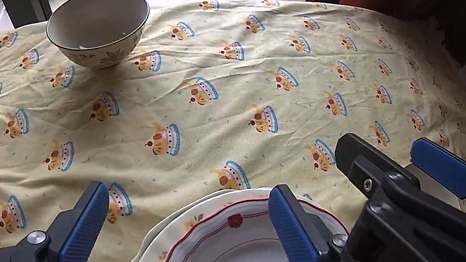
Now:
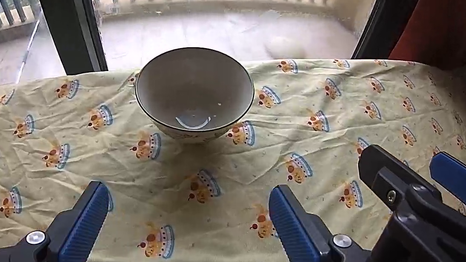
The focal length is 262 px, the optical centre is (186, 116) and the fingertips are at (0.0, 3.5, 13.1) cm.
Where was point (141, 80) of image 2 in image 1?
[53, 18]
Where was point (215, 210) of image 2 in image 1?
[112, 127]
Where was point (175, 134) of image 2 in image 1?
[74, 57]
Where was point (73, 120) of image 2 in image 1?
[8, 63]
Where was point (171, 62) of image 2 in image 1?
[82, 2]
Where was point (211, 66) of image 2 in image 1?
[117, 2]
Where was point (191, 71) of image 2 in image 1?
[100, 8]
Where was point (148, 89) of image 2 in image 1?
[58, 24]
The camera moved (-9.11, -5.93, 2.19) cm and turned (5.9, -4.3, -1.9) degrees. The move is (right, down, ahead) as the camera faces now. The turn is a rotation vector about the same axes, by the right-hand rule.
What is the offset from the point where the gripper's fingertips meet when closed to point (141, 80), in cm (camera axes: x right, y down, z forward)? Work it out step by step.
Match in image 1: (53, 18)
Lens distortion: too large to triangulate
Depth by eye ≈ 28.3 cm
Right of the camera ≈ -5.0 cm
Down from the camera ≈ -4.0 cm
Offset = (right, down, depth) - fingertips = (-5.0, -4.0, 28.3) - (0.0, 3.5, 13.1) = (-5.0, -7.5, 15.2) cm
Between the fingers? no
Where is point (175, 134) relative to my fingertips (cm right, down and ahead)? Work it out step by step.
Match in image 1: (74, 57)
Lens distortion: too large to triangulate
Depth by eye ≈ 25.7 cm
Right of the camera = (x - centre x) × depth / focal length = (175 - 186) × 25.7 / 262 = -1.1 cm
Down from the camera = (y - centre y) × depth / focal length = (134 - 116) × 25.7 / 262 = 1.8 cm
Offset = (right, down, depth) - fingertips = (-1.1, 1.8, 25.7) - (0.0, 3.5, 13.1) = (-1.1, -1.7, 12.6) cm
Between the fingers? no
